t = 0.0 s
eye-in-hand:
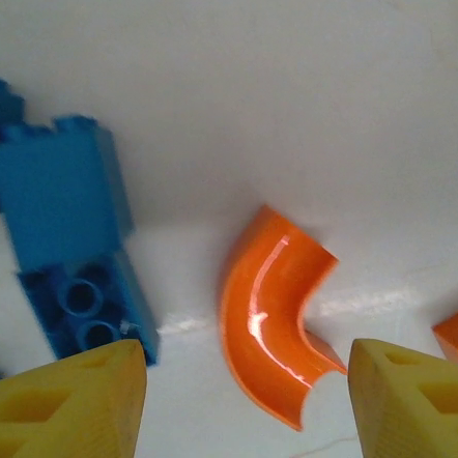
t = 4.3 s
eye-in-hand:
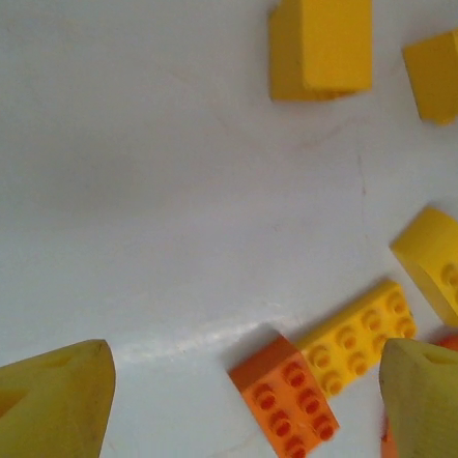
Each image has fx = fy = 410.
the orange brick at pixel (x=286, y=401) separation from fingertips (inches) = 4.0
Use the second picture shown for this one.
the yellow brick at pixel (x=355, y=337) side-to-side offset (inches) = right by 2.1
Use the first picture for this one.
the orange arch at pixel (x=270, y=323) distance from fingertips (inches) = 2.4
